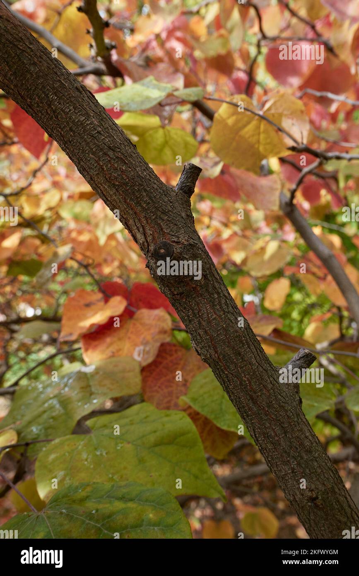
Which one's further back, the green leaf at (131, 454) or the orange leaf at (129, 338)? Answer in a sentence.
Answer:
The orange leaf is deeper.
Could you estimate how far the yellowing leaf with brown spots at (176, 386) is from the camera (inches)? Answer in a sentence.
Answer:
It's 16.4 inches away.
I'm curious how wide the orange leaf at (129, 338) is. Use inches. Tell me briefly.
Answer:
Approximately 2.6 inches.
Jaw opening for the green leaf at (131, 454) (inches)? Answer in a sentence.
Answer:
That'd be about 3.5 inches.
